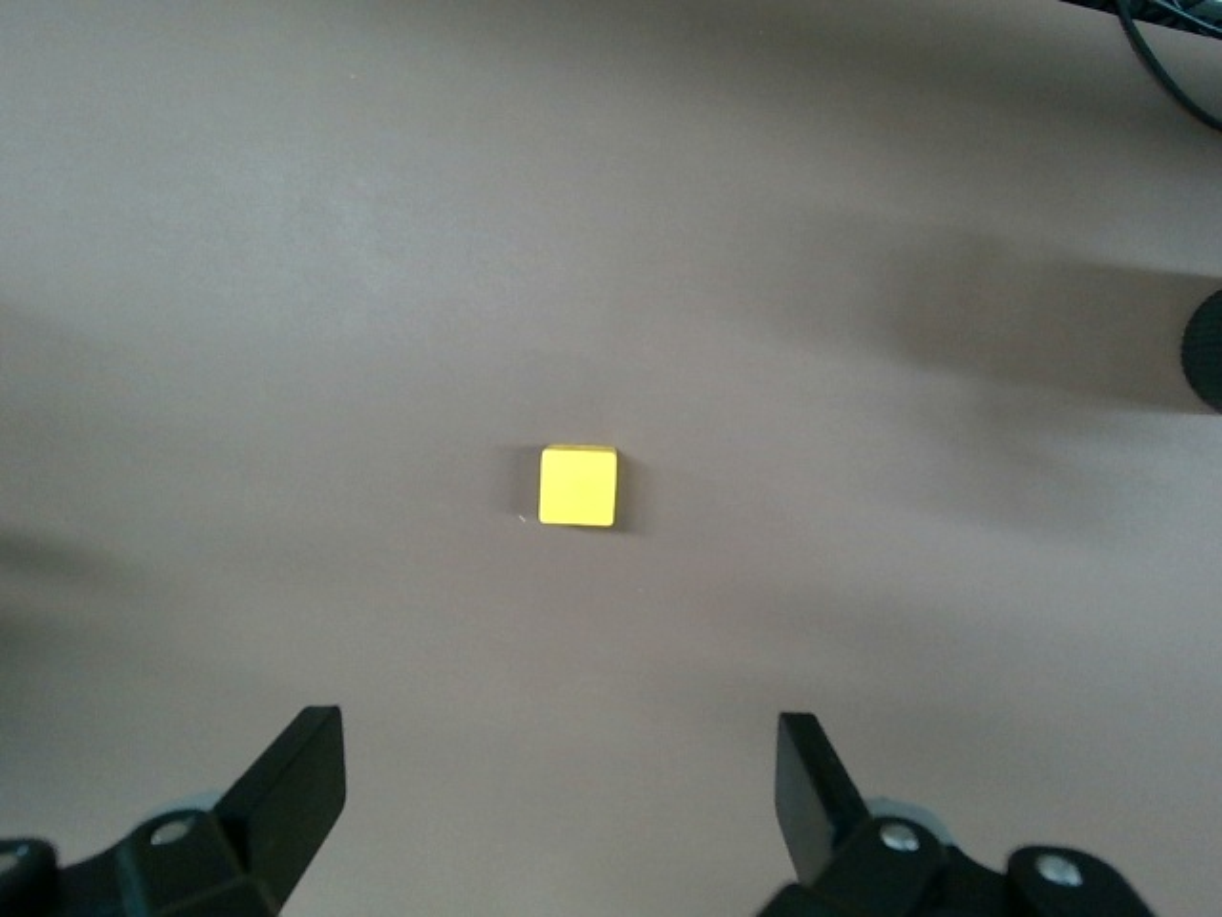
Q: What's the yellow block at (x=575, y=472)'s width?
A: 4.9 centimetres
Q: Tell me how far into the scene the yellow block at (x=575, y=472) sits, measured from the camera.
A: 49.0 centimetres
